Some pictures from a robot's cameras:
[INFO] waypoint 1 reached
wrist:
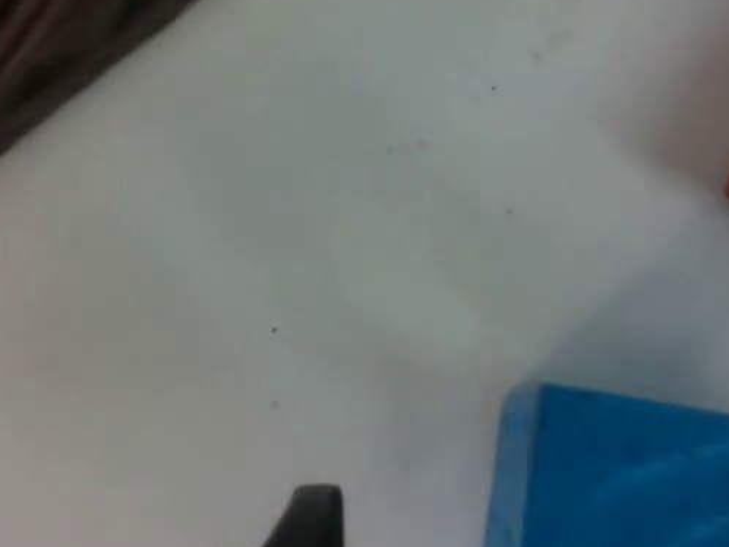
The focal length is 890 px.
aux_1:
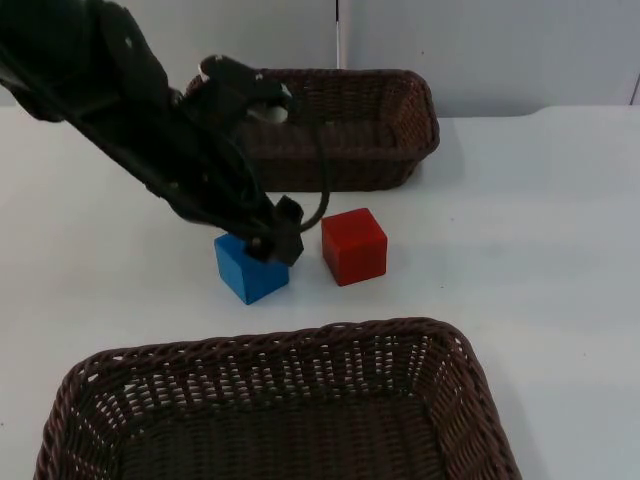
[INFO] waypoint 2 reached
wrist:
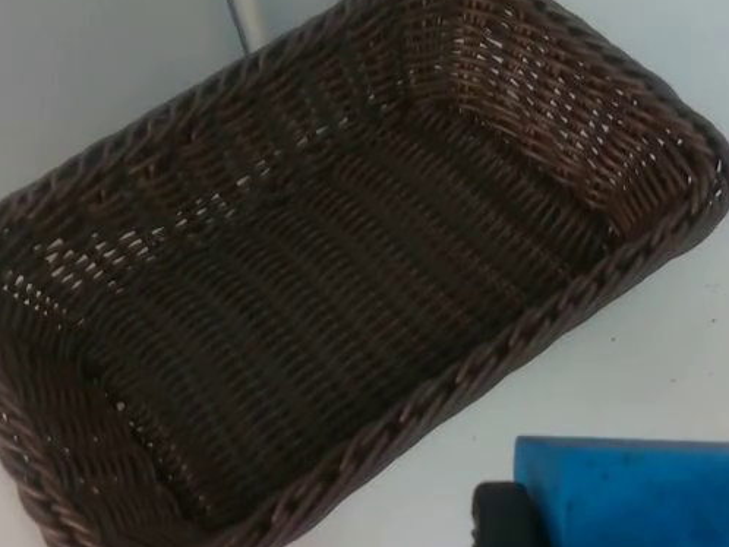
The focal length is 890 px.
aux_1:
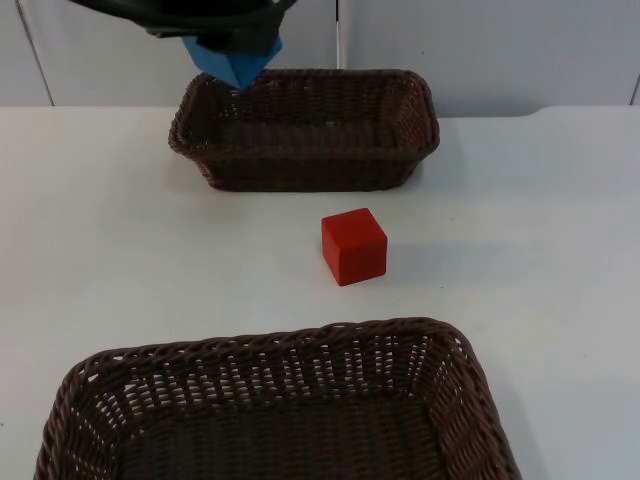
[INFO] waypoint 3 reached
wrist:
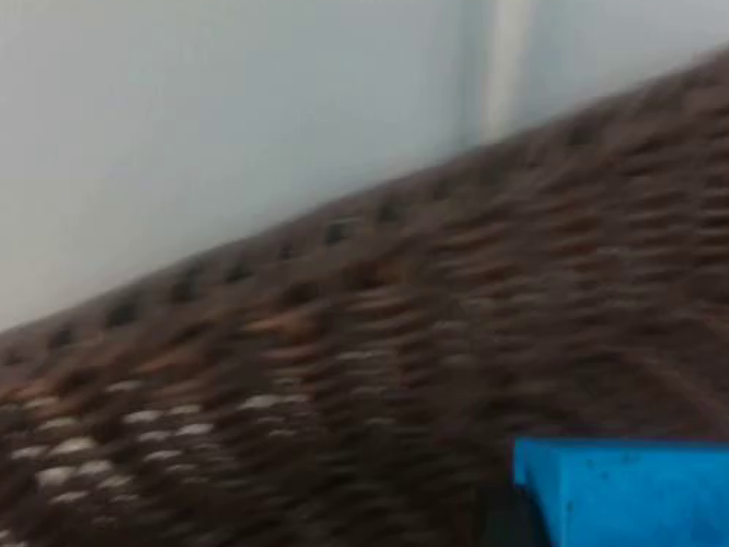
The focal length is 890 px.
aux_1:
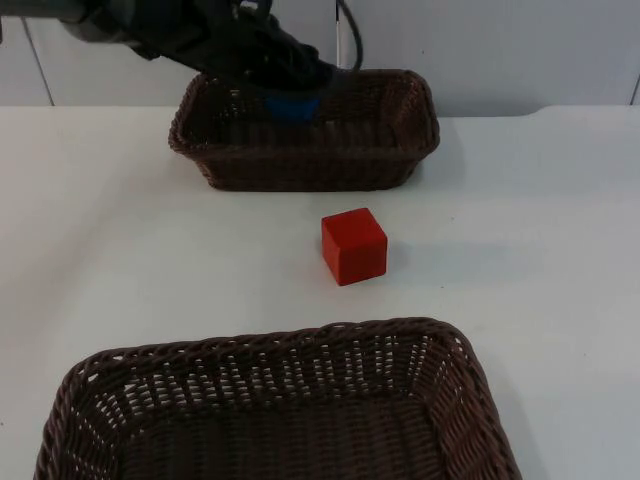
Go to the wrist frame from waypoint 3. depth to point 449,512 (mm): 210
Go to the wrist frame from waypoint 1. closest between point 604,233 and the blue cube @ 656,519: blue cube @ 656,519
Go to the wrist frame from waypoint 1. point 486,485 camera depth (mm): 179
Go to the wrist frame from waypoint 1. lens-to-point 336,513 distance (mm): 108
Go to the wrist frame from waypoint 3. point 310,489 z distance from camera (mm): 213
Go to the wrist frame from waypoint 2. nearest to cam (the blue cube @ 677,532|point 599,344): blue cube @ 677,532
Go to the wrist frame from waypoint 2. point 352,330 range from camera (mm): 394
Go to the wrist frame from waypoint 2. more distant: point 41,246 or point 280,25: point 280,25
